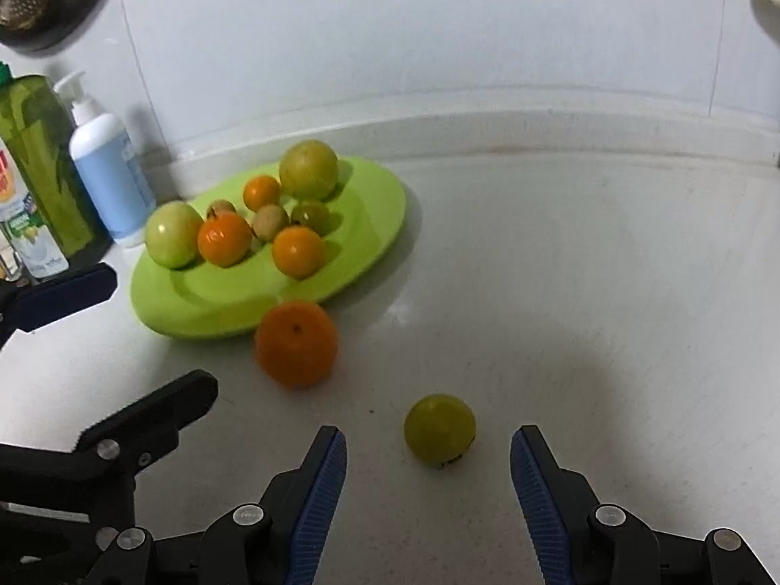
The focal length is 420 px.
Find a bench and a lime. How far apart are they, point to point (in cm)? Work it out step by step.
Bench: at (626, 332), depth ≈ 21.4 cm
Lime: at (440, 428), depth ≈ 16.1 cm
Offset across the image ≈ 11.1 cm
Depth offset = 21.4 - 16.1 = 5.3 cm
Total distance = √(offset across the image² + depth offset²) = √(11.1² + 5.3²) = 12.3 cm
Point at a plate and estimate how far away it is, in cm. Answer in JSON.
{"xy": [382, 210], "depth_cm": 28.4}
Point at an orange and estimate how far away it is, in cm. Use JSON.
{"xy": [295, 343], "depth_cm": 18.4}
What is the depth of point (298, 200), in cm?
30.7
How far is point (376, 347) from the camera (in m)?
0.221
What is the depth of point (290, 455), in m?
0.180
